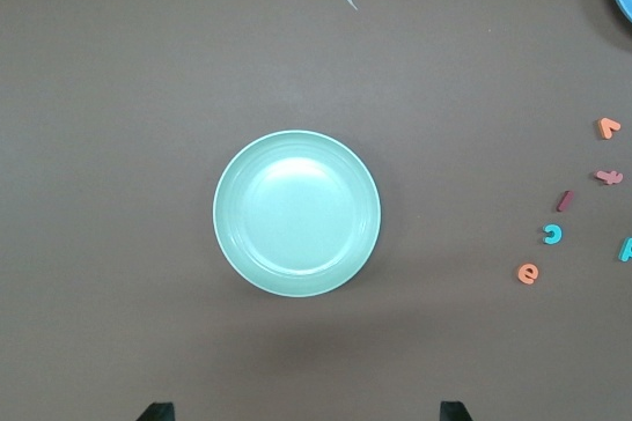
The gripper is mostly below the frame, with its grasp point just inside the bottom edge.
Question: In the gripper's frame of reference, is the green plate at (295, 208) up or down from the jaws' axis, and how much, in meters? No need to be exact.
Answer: 0.07m up

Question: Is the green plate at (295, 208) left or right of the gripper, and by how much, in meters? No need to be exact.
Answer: 0.04m to the left

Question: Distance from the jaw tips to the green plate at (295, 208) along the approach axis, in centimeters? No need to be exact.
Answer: Around 39cm

